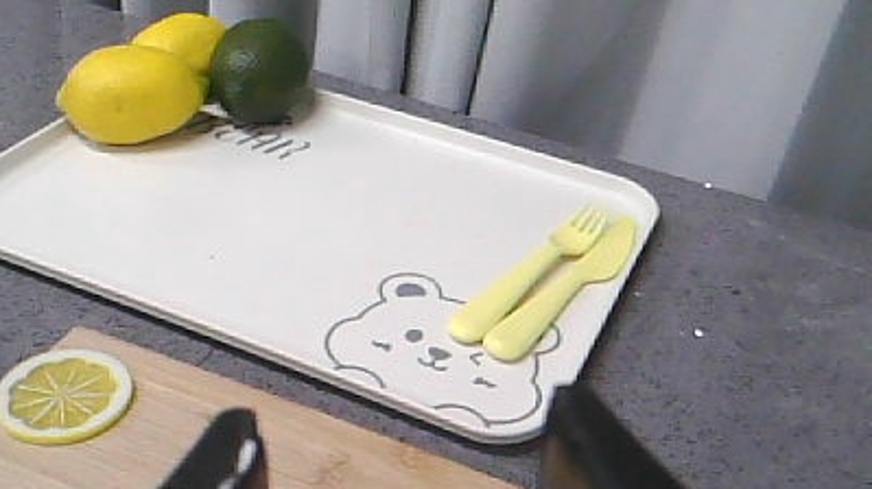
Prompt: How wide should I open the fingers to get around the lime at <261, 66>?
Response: approximately 0.069 metres

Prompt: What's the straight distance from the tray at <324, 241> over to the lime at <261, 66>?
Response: approximately 0.141 metres

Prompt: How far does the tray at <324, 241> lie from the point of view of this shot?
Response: approximately 0.628 metres

